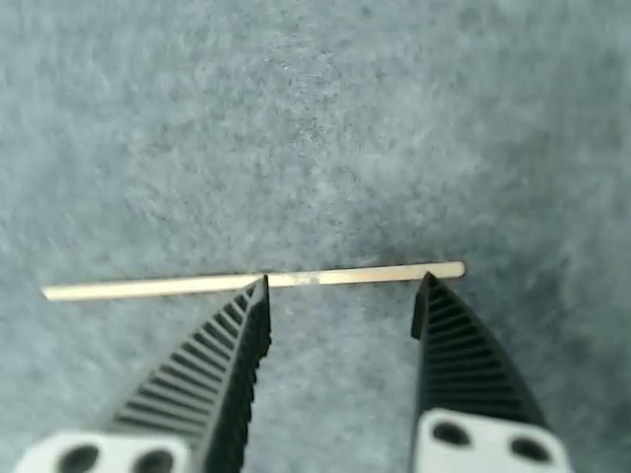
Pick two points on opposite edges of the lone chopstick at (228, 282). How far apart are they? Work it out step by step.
True size ≈ 17.5 cm
Edges: (43, 294), (465, 268)
Apparent size = √((465 - 43)² + (294 - 268)²) = 423 px
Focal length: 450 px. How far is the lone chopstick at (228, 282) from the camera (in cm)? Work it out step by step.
Depth = focal length · true size / apparent size = 450 · 17.5 / 423 = 18.6 cm
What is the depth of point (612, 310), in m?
0.151
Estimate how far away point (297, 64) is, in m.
0.183
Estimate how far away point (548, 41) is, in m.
0.158
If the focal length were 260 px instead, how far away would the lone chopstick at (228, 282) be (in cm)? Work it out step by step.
Depth = focal length · true size / apparent size = 260 · 17.5 / 423 = 10.8 cm
